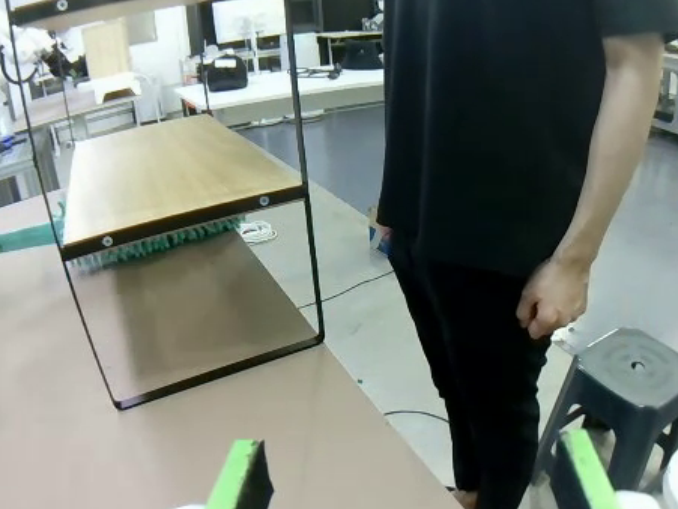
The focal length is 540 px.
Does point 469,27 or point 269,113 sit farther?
point 269,113

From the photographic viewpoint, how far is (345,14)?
23.438 ft

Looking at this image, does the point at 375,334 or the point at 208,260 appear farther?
the point at 375,334

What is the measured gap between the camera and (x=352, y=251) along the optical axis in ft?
8.640

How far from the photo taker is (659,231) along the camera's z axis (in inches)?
94.26

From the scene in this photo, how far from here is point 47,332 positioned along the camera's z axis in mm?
574

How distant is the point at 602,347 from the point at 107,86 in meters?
2.104

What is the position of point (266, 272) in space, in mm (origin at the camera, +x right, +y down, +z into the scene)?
(-89, 22, 660)

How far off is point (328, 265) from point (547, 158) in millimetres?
2014

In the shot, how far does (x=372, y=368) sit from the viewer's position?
1.820 metres

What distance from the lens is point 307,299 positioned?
89.57 inches

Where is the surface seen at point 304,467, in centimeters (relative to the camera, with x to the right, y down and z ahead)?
(-2.8, 15.9, 38.2)

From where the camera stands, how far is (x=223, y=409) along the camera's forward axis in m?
0.445

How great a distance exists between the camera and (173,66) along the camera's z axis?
5.626m

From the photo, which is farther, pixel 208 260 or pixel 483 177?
pixel 208 260

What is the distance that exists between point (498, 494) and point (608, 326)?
3.795 feet

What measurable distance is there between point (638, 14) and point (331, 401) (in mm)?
461
